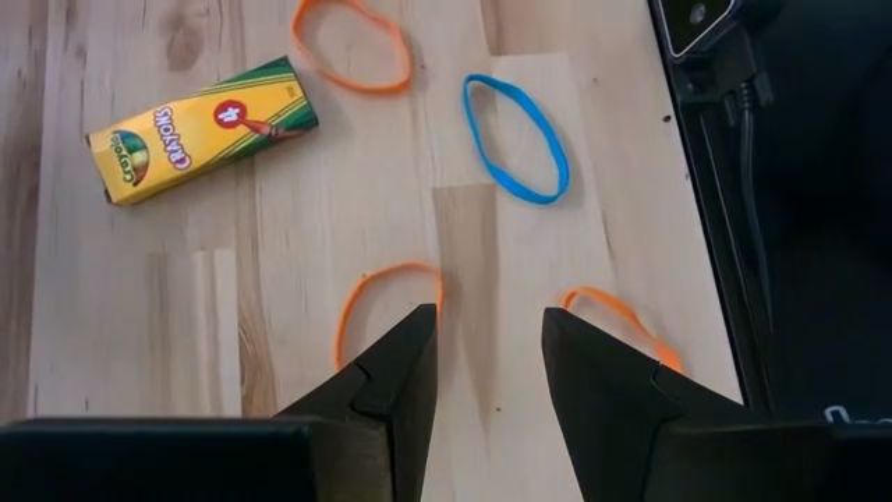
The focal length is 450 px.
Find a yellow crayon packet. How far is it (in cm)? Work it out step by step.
Position in the image: (202, 128)
Edge pixels: (99, 173), (303, 90)
Size in the image = sqrt((303 - 99)^2 + (173 - 90)^2) = 220 px
Actual size: about 9.7 cm
Depth = focal length * actual size / size in the image = 450 * 9.7 / 220 = 19.8 cm
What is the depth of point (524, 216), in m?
0.222
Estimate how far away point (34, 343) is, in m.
0.195
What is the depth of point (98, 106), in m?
0.218
